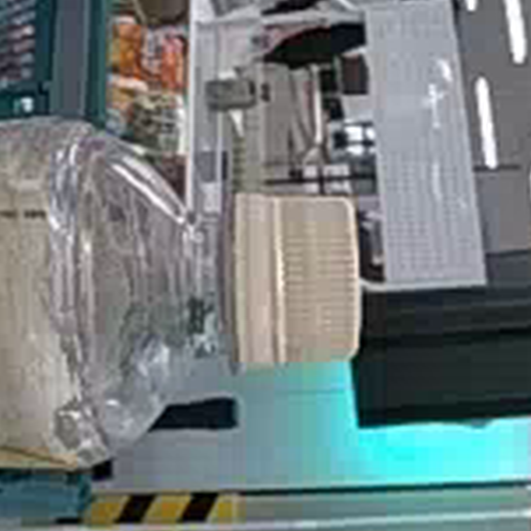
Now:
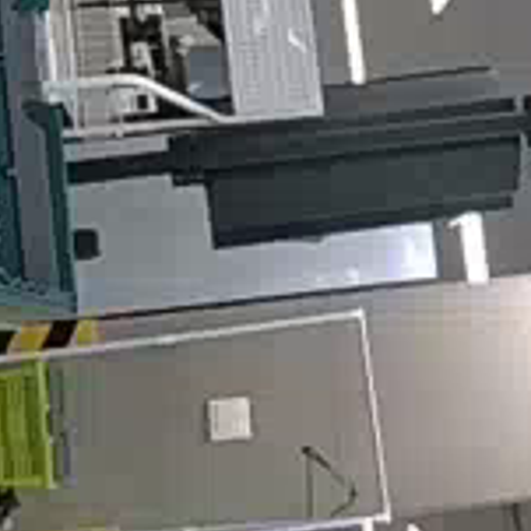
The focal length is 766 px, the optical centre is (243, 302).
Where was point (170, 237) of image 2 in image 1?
[313, 412]
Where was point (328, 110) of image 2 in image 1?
[492, 279]
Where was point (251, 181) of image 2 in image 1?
[410, 353]
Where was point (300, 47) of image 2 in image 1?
[461, 213]
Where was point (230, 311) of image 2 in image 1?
[384, 497]
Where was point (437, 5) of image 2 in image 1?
out of view
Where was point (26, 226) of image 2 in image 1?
hidden
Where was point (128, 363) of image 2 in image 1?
out of view
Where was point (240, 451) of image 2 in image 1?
out of view
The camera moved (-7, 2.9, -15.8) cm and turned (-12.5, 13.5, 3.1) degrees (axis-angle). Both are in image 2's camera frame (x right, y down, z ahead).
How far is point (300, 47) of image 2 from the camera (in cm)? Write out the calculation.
Match in image 1: (461, 213)
Lens distortion: small
Corrected for the turn = (461, 213) rotated by (12.5, -13.5, -3.1) degrees = (271, 35)
Shift in x = 271 - 300 = -29 px
Pixels from centre = 271 - 243 = 28 px
Depth = (focal length * move right - pixels from centre * move ahead) / shift = (766 * (-7) - 28 * (-15.8)) / (-29) = (-5362 - (-442.4)) / (-29) = -4919.6 / (-29) = 169.6 cm
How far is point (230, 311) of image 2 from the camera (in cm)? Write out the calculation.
Match in image 1: (384, 497)
Lens distortion: small
Corrected for the turn = (384, 497) rotated by (12.5, -13.5, -3.1) degrees = (205, 321)
Shift in x = 205 - 230 = -25 px
Pixels from centre = 205 - 243 = -38 px
Depth = (focal length * move right - pixels from centre * move ahead) / shift = (766 * (-7) - (-38) * (-15.8)) / (-25) = (-5362 - 600.4) / (-25) = -5962.4 / (-25) = 238.5 cm
